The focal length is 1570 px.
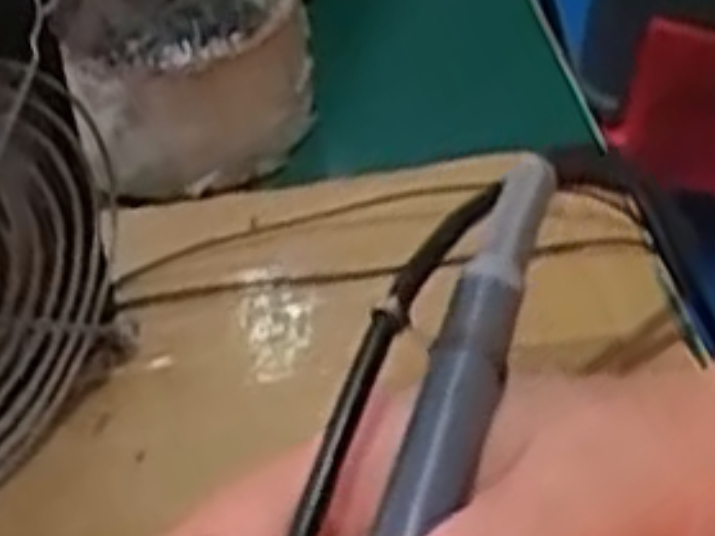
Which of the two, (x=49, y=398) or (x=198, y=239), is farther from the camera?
(x=198, y=239)

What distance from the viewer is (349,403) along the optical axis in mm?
274

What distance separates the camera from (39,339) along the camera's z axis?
38.3 cm

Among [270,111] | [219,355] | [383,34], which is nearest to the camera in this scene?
[219,355]

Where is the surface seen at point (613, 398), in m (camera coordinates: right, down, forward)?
(0.046, 0.024, 0.289)

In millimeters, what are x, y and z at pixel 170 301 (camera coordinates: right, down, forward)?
(-52, 9, 434)

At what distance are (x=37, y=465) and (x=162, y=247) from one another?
0.085 metres

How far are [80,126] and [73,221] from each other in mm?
23

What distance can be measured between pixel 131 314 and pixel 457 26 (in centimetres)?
29.4

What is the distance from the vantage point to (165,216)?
0.463 m

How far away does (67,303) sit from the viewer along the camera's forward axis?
15.24 inches

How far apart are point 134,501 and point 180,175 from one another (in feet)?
0.373

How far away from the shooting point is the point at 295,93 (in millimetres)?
484

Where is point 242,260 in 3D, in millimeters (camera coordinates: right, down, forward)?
(-33, -2, 445)

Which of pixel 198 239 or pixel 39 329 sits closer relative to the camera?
pixel 39 329

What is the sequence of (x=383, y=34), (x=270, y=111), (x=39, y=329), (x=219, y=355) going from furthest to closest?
(x=383, y=34) → (x=270, y=111) → (x=219, y=355) → (x=39, y=329)

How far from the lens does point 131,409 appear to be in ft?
1.348

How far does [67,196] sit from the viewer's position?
1.237 feet

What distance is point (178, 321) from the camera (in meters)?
0.430

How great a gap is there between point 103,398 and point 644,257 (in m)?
0.157

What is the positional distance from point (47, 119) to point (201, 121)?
0.103 m

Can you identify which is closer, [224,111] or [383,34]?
[224,111]

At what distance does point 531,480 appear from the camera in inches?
10.13
